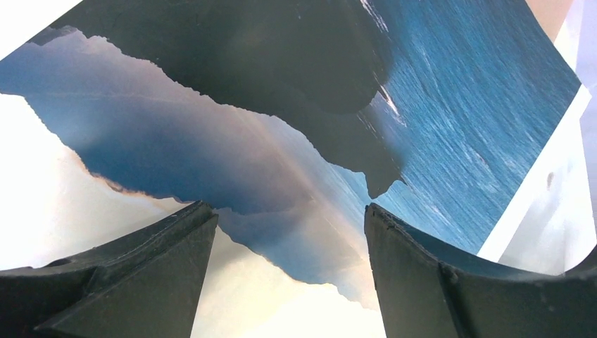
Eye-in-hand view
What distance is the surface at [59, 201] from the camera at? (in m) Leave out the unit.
0.120
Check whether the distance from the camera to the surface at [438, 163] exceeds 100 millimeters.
Yes.
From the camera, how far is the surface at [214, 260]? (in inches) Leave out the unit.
6.0
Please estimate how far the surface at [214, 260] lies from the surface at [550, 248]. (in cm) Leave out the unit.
39.2
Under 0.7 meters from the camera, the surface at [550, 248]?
Yes.
